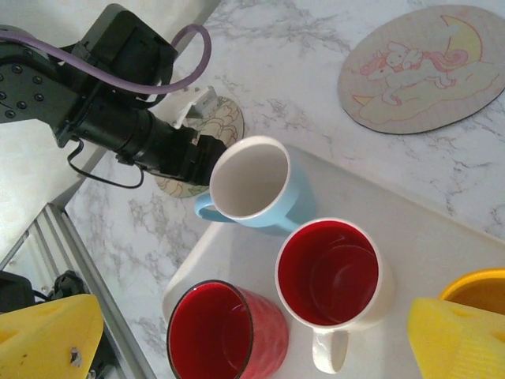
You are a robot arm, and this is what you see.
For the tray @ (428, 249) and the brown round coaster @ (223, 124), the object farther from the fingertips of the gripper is the brown round coaster.
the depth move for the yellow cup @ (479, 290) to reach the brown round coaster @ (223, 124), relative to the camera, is farther
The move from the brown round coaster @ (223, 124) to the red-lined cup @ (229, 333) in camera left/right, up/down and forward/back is 20 millimeters to the right, 256 millimeters down and 150 millimeters back.
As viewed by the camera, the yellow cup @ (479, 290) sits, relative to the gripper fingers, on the right.
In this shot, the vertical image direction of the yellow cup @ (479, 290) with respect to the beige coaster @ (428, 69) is down.
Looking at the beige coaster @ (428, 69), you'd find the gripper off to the left in this shot.
